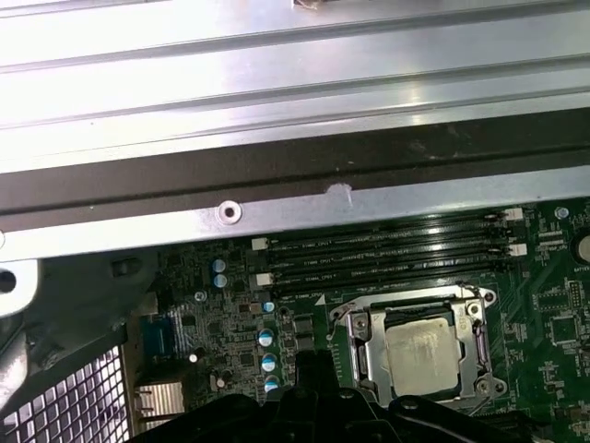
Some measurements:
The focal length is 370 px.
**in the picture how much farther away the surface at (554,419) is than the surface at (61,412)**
Roughly 86 millimeters farther from the camera.

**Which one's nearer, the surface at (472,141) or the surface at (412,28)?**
The surface at (472,141) sits closer.

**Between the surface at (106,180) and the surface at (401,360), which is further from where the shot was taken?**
That's the surface at (401,360).

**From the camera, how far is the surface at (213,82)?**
Somewhere near 252 millimeters.

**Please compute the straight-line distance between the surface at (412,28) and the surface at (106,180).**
About 250 millimeters.

